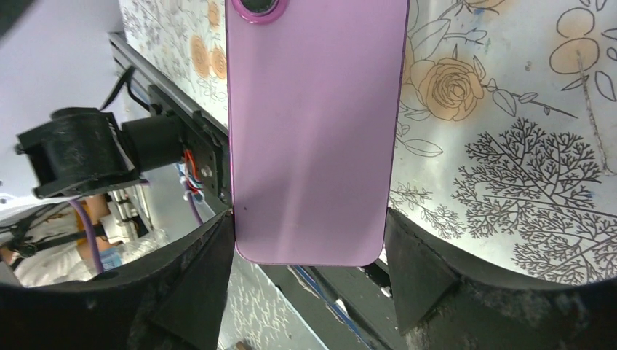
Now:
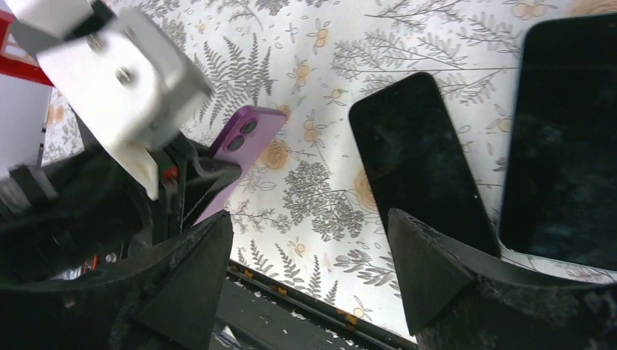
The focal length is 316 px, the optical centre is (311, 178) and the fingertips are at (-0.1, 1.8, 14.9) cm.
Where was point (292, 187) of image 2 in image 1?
[480, 167]
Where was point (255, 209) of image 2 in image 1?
[395, 181]
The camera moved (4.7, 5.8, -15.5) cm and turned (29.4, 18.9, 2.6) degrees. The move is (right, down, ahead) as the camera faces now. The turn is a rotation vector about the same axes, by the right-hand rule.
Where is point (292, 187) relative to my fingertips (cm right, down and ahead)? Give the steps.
Match in image 1: (480, 167)
Lens distortion: small
With the camera's turn undone = (480, 167) rotated by (-29.4, -18.9, -2.6) degrees = (375, 328)
Disparity in y = 328 − 187 = 141 px
Pixels from centre = 328 − 178 = 150 px
Depth = (focal length × move down − pixels from centre × move ahead) ÷ disparity = (316 × 5.8 − 150 × (-15.5)) ÷ 141 = (1832.8 − (-2325)) ÷ 141 = 4157.8 ÷ 141 = 29.5 cm
Right of the camera = (x − centre x) × depth ÷ focal length = (292 − 311) × 29.5 ÷ 316 = -1.8 cm
Down from the camera = (y − centre y) × depth ÷ focal length = (187 − 178) × 29.5 ÷ 316 = 0.8 cm
Offset = (right, down, depth) − fingertips = (-1.8, 0.8, 29.5) − (-0.1, 1.8, 14.9) = (-1.7, -1.0, 14.6) cm
Between the fingers? no
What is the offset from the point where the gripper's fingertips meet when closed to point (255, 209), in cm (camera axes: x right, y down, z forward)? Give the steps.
Match in image 1: (395, 181)
Lens distortion: small
With the camera's turn undone = (395, 181) rotated by (-29.4, -18.9, -2.6) degrees = (295, 356)
Disparity in y = 356 − 209 = 147 px
Pixels from centre = 356 − 178 = 178 px
Depth = (focal length × move down − pixels from centre × move ahead) ÷ disparity = (316 × 5.8 − 178 × (-15.5)) ÷ 147 = (1832.8 − (-2759)) ÷ 147 = 4591.8 ÷ 147 = 31.2 cm
Right of the camera = (x − centre x) × depth ÷ focal length = (255 − 311) × 31.2 ÷ 316 = -5.5 cm
Down from the camera = (y − centre y) × depth ÷ focal length = (209 − 178) × 31.2 ÷ 316 = 3.1 cm
Offset = (right, down, depth) − fingertips = (-5.5, 3.1, 31.2) − (-0.1, 1.8, 14.9) = (-5.4, 1.3, 16.3) cm
Between the fingers? no
